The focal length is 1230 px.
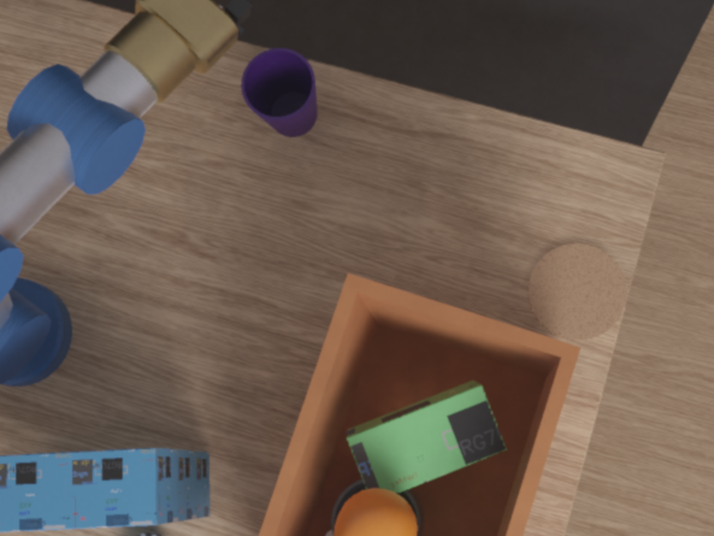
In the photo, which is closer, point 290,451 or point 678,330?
point 290,451

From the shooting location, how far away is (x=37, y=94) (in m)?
1.07

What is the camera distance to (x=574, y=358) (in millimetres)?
987

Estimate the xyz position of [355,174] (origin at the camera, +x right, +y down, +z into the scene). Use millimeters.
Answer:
(-1, -96, 1256)

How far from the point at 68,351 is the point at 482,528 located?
1.474 feet

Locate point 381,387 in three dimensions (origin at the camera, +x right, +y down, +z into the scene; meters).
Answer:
(0.024, 0.118, 1.215)

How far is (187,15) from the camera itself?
3.675 ft

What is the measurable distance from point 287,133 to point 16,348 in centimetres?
33.7

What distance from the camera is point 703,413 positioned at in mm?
1838

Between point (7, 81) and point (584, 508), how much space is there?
1043 millimetres

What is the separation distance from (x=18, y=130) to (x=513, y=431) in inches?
21.27

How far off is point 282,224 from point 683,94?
921mm

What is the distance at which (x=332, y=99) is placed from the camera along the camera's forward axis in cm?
127.2

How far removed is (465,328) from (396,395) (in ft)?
0.73

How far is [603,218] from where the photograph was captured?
122.4cm

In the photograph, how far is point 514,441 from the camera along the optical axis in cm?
119.4

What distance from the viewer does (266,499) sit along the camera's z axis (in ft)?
3.97

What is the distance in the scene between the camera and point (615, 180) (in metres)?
1.23

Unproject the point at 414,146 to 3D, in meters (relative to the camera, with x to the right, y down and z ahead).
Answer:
(0.059, -0.125, 1.255)
